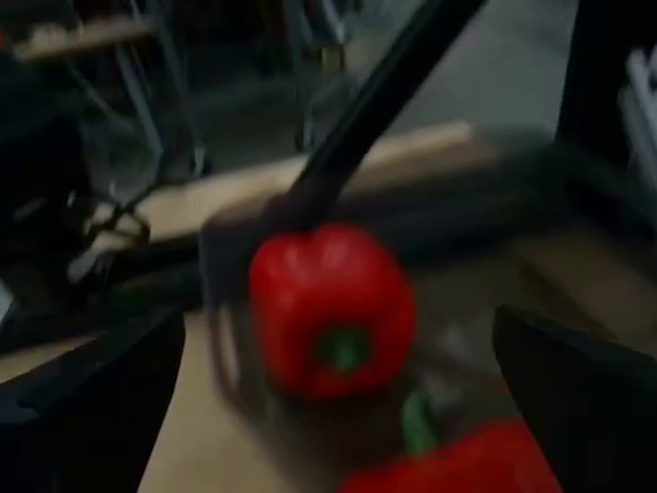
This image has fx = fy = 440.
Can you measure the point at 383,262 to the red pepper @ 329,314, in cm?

3.4 cm

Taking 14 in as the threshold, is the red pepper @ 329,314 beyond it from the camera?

no

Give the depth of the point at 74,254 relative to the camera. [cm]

26.9 cm

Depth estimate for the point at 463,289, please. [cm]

24.9 cm

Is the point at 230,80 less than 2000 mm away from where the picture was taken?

no

